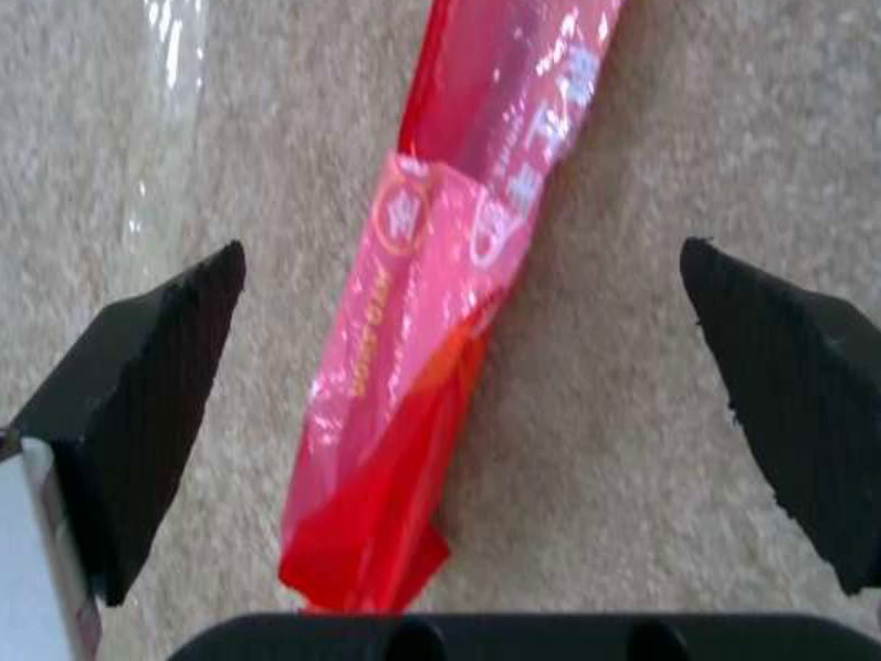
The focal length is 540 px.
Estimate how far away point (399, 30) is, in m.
0.182
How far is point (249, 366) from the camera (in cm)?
22.0
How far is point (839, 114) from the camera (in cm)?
13.1
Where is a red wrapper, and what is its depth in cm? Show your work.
Position in the image: (465, 229)
Opposite edges: (374, 199), (527, 249)
Apparent span = √((527 − 374)² + (249 − 199)²) = 161 px
Actual span ≈ 4.6 cm
Depth = focal length × actual span ÷ apparent span = 540 × 4.6 ÷ 161 = 15.4 cm
